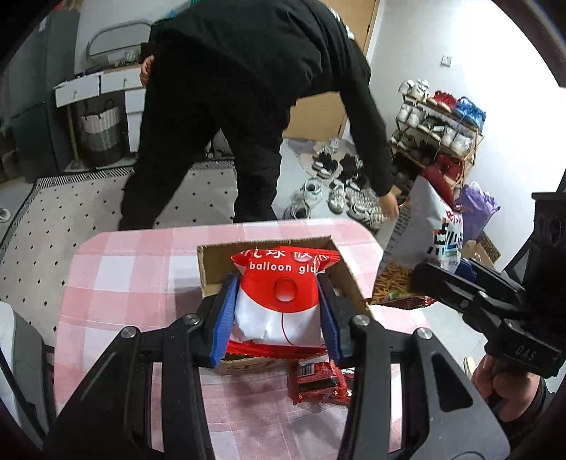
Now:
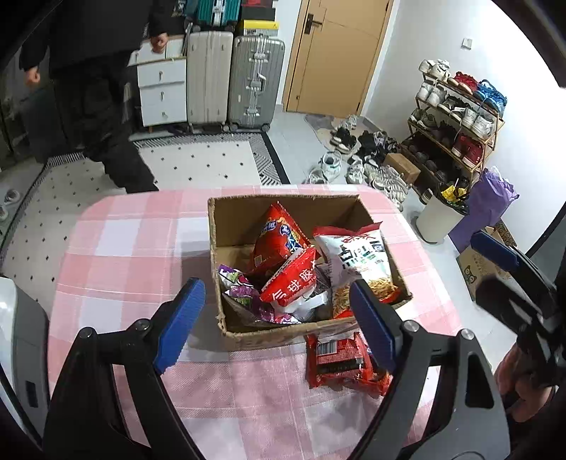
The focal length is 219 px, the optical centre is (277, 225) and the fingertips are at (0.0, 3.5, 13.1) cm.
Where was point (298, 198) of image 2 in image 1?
[276, 243]
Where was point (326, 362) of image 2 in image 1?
[306, 381]
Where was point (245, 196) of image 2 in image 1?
[229, 244]
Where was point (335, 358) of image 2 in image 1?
[313, 378]
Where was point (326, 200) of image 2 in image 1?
[301, 242]
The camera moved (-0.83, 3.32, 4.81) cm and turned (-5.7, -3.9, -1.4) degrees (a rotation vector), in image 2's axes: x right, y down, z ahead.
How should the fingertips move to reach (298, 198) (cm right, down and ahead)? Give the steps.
In image 1: (276, 243)
Lens distortion: small
With the camera's turn undone = (276, 243) rotated by (5.7, 3.9, 1.4) degrees = (291, 221)
Disparity in y = 221 − 198 = 23 px
Pixels from centre = 221 − 225 = -4 px
Depth = (focal length × move down − pixels from centre × move ahead) ÷ disparity = (219 × 3.32 − (-4) × 4.81) ÷ 23 = (727.08 − (-19.24)) ÷ 23 = 746.32 ÷ 23 = 32.4 cm
Right of the camera = (x − centre x) × depth ÷ focal length = (298 − 277) × 32.4 ÷ 219 = 3.1 cm
Down from the camera = (y − centre y) × depth ÷ focal length = (198 − 225) × 32.4 ÷ 219 = -4.0 cm
From the fingertips = (right, down, depth) − fingertips = (3.1, -4.0, 32.4) − (0.0, 3.5, 13.1) = (3.1, -7.5, 19.3) cm
Is that point where the fingertips would close? no
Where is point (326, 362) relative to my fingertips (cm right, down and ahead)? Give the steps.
In image 1: (306, 381)
Lens distortion: too large to triangulate
Depth by eye ≈ 24.9 cm
Right of the camera ≈ 6.6 cm
Down from the camera ≈ 18.5 cm
From the fingertips = (right, down, depth) − fingertips = (6.6, 18.5, 24.9) − (0.0, 3.5, 13.1) = (6.6, 15.0, 11.8) cm
Is that point where the fingertips would close? no
